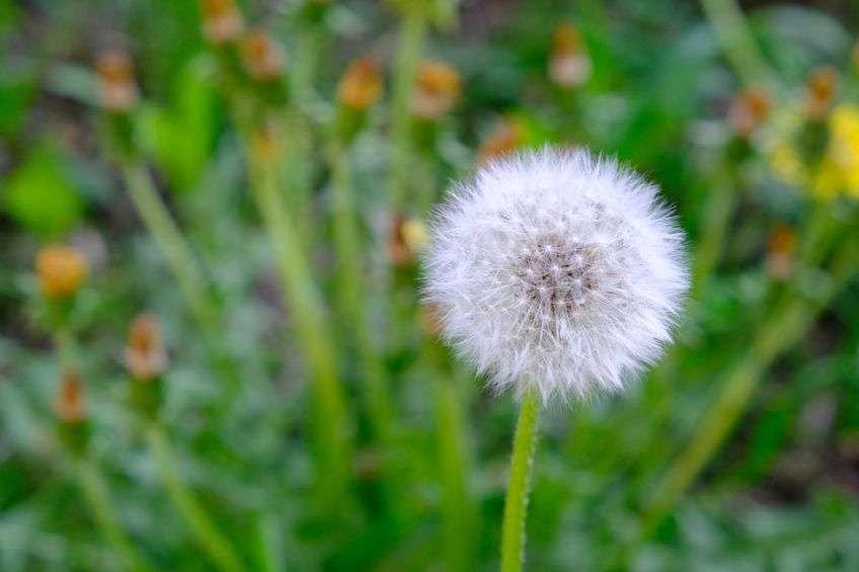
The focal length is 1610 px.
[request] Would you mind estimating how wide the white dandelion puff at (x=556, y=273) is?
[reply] ~4.5 centimetres
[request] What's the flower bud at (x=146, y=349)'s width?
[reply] ~0.9 centimetres
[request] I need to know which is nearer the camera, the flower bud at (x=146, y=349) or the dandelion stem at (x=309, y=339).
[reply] the flower bud
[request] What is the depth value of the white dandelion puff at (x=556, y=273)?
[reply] ~28.5 centimetres
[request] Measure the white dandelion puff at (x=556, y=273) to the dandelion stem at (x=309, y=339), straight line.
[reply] ~15.8 centimetres
